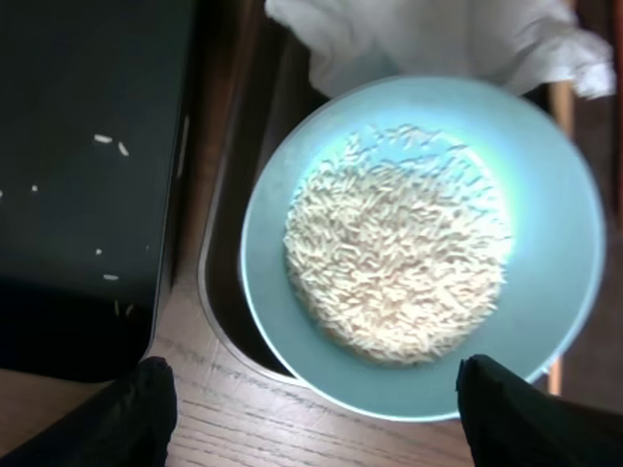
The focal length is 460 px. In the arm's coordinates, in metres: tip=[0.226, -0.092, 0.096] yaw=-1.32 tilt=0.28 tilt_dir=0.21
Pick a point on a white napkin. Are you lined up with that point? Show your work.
White napkin: at (466, 21)
Where the gripper would land: (307, 265)
Error right in the image ≈ 0.059 m
Error up in the image ≈ 0.095 m
Image right, in the arm's axes = (cos(yaw), sin(yaw)) = (cos(-1.32), sin(-1.32)) = (0.248, -0.969)
Image up, in the arm's axes = (-sin(yaw), cos(yaw)) = (0.969, 0.248)
Move = error right × image right + error up × image up = 0.059 × (0.248, -0.969) + 0.095 × (0.969, 0.248) = (0.107, -0.034) m
Goal = tip + move = (0.226, -0.092) + (0.107, -0.034) = (0.333, -0.126) m
Length of the move = √(0.107² + (-0.034)²) = 0.112 m
Lined up (within 0.02 m)? 0.112 ≥ 0.02, so no
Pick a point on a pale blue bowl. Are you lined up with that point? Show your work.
Pale blue bowl: at (531, 160)
Where the gripper would land: (307, 265)
Error right in the image ≈ 0.079 m
Error up in the image ≈ 0.044 m
Image right, in the arm's axes = (cos(yaw), sin(yaw)) = (cos(-1.32), sin(-1.32)) = (0.248, -0.969)
Image up, in the arm's axes = (-sin(yaw), cos(yaw)) = (0.969, 0.248)
Move = error right × image right + error up × image up = 0.079 × (0.248, -0.969) + 0.044 × (0.969, 0.248) = (0.062, -0.066) m
Goal = tip + move = (0.226, -0.092) + (0.062, -0.066) = (0.288, -0.158) m
Length of the move = √(0.062² + (-0.066)²) = 0.091 m
Lined up (within 0.02 m)? 0.091 ≥ 0.02, so no
